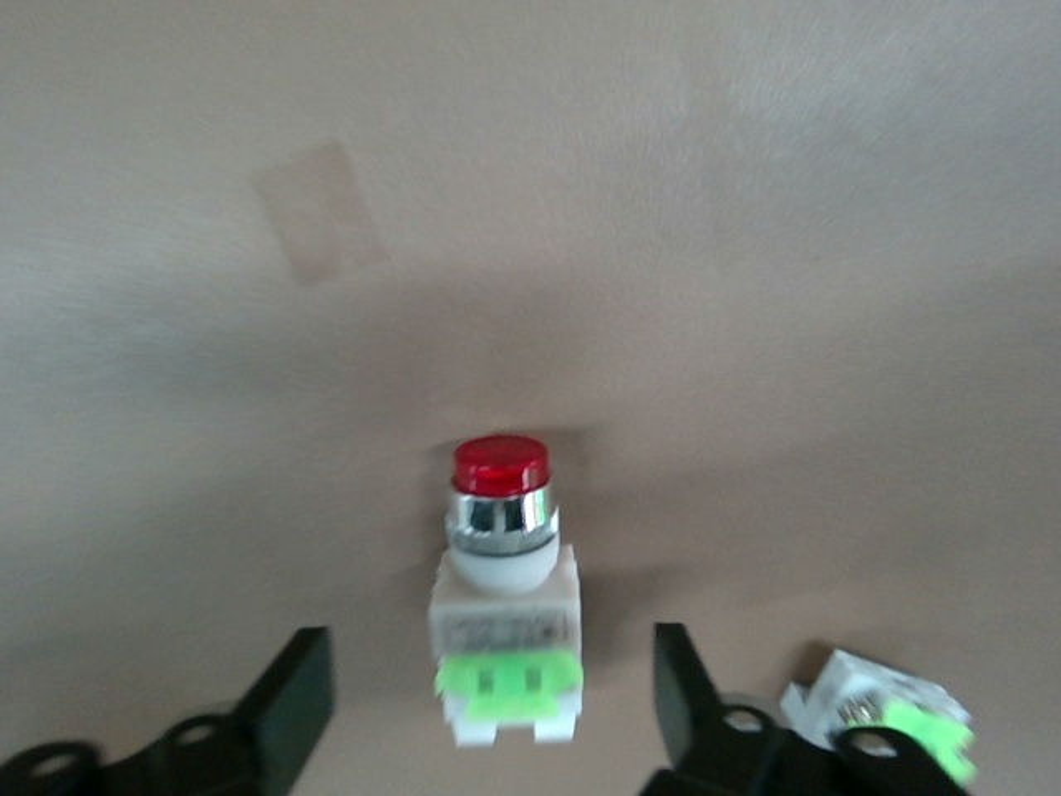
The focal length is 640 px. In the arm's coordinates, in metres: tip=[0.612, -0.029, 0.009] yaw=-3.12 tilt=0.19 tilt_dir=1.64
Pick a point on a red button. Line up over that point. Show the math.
Red button: at (503, 465)
Where the gripper would land: (495, 648)
Gap right in the image ≈ 0.004 m
Gap up in the image ≈ 0.050 m
Image right, in the arm's axes = (cos(yaw), sin(yaw)) = (cos(-3.12), sin(-3.12)) = (-1.000, -0.022)
Image up, in the arm's axes = (-sin(yaw), cos(yaw)) = (0.022, -1.000)
Move = gap right · image right + gap up · image up = 0.004 · (-1.000, -0.022) + 0.050 · (0.022, -1.000) = (-0.003, -0.050) m
Goal = tip + move = (0.612, -0.029) + (-0.003, -0.050) = (0.609, -0.079) m
Length of the move = √((-0.003)² + (-0.050)²) = 0.050 m
Lined up already (within 0.02 m)? 0.050 ≥ 0.02, so no
